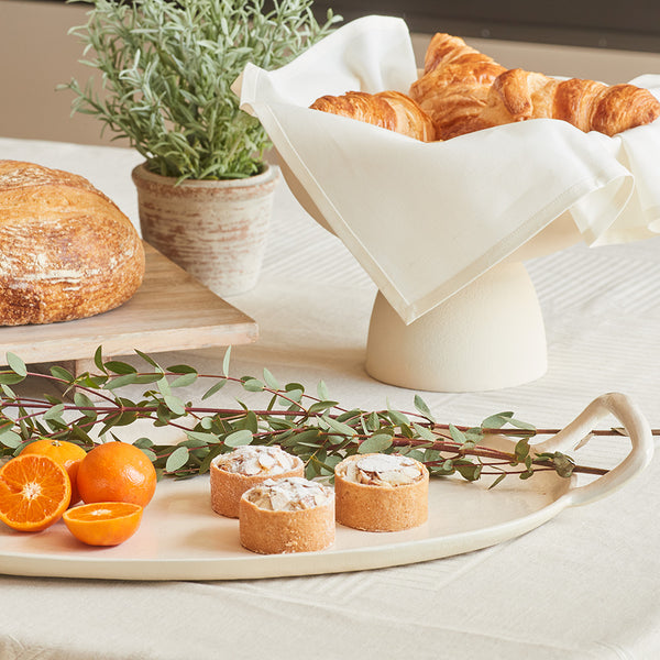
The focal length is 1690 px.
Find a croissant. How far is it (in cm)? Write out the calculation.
Position in the image: (381, 111)
Edge pixels: (317, 99), (432, 124)
Size in pixels = √((432 − 317)² + (124 − 99)²) = 118 px
Actual size ≈ 10.8 cm
Distance = focal length × actual size ÷ size in pixels = 1690 × 10.8 ÷ 118 = 154.7 cm
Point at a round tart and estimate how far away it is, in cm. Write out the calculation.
Position in the image: (381, 492)
Edge pixels: (334, 490), (427, 495)
Size in pixels = √((427 − 334)² + (495 − 490)²) = 93 px
Actual size ≈ 6.7 cm
Distance = focal length × actual size ÷ size in pixels = 1690 × 6.7 ÷ 93 = 121.8 cm
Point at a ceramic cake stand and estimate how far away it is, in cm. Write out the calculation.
Position in the image: (464, 322)
Edge pixels: (370, 325), (541, 322)
Size in pixels = √((541 − 370)² + (325 − 322)²) = 171 px
Actual size ≈ 15.9 cm
Distance = focal length × actual size ÷ size in pixels = 1690 × 15.9 ÷ 171 = 157.1 cm
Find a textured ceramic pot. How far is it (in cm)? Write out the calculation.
Position in the image: (209, 224)
Edge pixels: (138, 195), (264, 249)
Size in pixels = √((264 − 138)² + (249 − 195)²) = 137 px
Actual size ≈ 14.7 cm
Distance = focal length × actual size ÷ size in pixels = 1690 × 14.7 ÷ 137 = 181.3 cm
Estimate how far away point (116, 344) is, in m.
1.505
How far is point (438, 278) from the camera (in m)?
1.453
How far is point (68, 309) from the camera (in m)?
1.538
